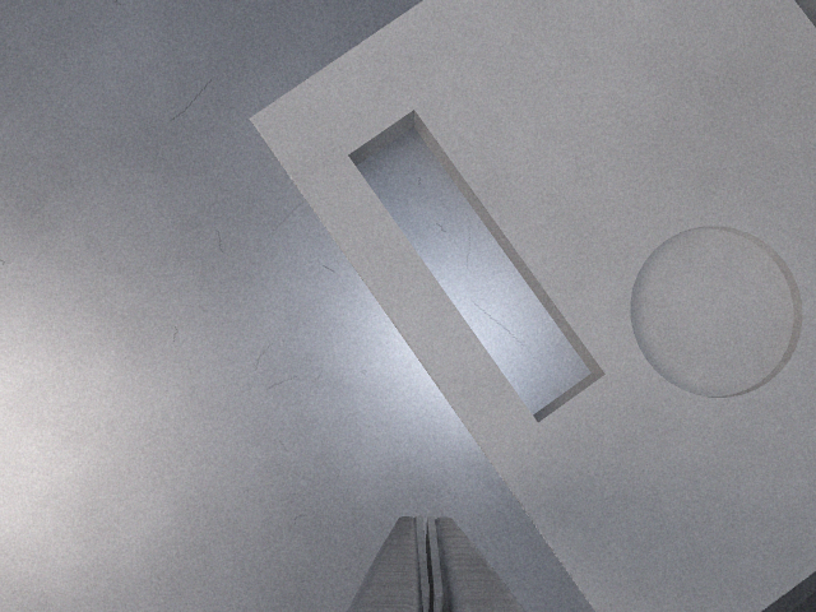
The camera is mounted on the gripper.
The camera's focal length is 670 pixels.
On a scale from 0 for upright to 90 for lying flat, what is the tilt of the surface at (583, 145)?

90°

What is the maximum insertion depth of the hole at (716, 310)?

0.004 m

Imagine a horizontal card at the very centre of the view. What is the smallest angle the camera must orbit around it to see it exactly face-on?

4°

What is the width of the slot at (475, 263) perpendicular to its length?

0.021 m

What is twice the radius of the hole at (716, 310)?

0.044 m

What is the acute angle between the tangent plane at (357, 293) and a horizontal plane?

0°

